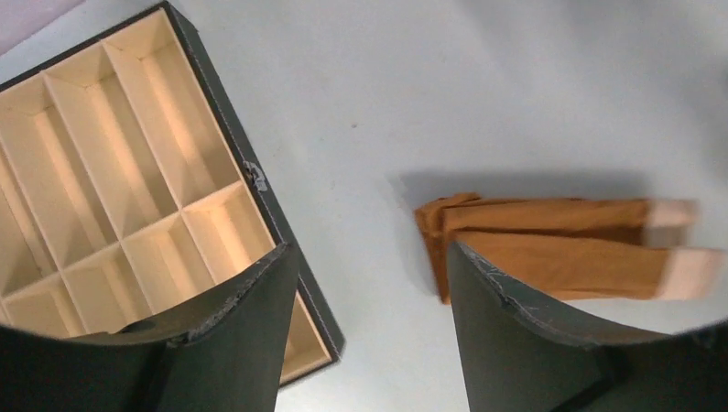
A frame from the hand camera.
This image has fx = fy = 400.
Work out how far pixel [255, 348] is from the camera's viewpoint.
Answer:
Looks like 0.098 m.
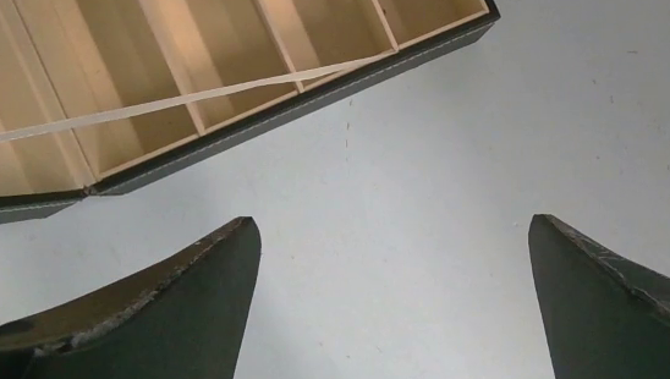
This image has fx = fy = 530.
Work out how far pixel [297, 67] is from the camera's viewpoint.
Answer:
Looks like 0.336 m.
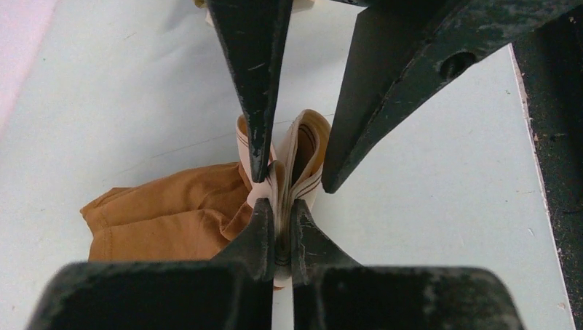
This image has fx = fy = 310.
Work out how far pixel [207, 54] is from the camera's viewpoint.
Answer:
Looks like 0.309 m.
